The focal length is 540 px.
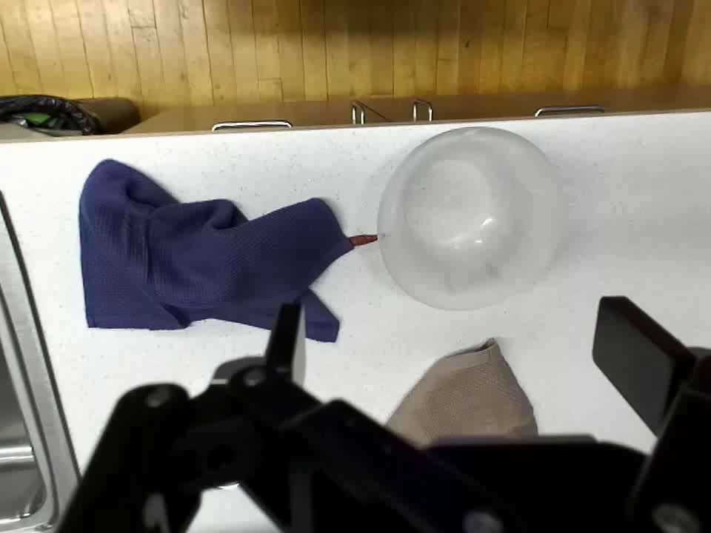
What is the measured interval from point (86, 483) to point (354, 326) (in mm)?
604

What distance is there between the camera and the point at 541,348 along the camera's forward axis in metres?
0.74

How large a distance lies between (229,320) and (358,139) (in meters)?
0.26

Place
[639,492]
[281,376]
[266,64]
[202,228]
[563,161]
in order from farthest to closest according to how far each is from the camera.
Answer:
1. [266,64]
2. [563,161]
3. [202,228]
4. [281,376]
5. [639,492]

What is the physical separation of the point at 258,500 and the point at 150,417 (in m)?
0.03

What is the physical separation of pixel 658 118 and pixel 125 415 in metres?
0.70

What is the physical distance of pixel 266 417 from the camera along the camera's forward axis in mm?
103

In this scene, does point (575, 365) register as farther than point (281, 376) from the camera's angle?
Yes

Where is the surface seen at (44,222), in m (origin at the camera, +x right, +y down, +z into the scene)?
(-0.337, -0.048, 0.583)

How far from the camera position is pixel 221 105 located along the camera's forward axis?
4.578 feet

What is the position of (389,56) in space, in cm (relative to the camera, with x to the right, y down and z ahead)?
(8.8, -54.2, 140.4)

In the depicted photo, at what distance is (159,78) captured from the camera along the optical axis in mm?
1349

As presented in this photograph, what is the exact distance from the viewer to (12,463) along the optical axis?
30.55 inches

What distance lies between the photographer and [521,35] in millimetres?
1428

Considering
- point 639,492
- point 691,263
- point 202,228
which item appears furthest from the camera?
point 691,263

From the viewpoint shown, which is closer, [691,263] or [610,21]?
[691,263]

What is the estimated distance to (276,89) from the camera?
1.40 m

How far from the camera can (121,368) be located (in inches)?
26.05

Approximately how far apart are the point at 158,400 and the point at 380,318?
587mm

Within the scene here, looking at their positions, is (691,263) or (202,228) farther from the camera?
(691,263)

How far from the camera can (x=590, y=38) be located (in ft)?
4.77

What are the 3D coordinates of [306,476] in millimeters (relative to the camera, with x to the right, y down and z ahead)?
(-9, 37, 96)

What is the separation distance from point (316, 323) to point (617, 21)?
1.29 meters
